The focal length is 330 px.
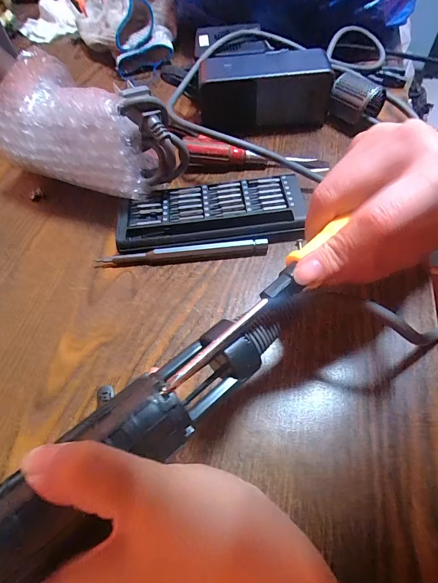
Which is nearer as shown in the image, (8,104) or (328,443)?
(328,443)

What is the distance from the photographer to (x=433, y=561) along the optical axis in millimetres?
156

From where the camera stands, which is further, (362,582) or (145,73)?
(145,73)

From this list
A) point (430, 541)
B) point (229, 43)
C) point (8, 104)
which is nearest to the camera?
point (430, 541)

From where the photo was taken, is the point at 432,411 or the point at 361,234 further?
the point at 432,411

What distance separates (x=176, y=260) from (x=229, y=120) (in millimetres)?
212

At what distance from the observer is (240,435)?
0.625 feet

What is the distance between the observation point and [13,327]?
0.785 ft

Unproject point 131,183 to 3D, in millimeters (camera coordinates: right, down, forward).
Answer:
(-71, -88, 266)

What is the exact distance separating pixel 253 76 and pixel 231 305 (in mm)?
227

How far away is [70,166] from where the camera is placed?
268 mm

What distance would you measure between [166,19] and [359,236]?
54.3 centimetres

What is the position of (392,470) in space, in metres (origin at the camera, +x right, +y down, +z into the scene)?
(0.094, 0.098, 0.177)

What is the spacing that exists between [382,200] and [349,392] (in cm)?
12.0

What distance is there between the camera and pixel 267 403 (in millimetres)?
199

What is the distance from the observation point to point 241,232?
0.265 metres

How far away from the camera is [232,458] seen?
0.185m

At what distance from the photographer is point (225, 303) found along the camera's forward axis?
24.1cm

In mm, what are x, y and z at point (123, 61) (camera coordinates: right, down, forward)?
(-123, -295, 419)

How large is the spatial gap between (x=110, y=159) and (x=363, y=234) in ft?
0.660

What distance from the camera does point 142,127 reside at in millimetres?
251

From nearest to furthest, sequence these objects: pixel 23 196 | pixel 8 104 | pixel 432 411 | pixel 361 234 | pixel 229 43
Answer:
pixel 361 234 → pixel 432 411 → pixel 8 104 → pixel 23 196 → pixel 229 43

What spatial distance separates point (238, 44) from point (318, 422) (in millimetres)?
379
